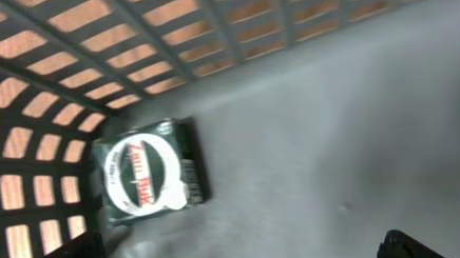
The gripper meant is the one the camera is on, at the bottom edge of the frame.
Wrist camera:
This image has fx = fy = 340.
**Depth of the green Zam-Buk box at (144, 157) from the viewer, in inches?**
9.3

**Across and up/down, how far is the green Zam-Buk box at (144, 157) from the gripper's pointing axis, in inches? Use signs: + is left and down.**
2.6, 1.9

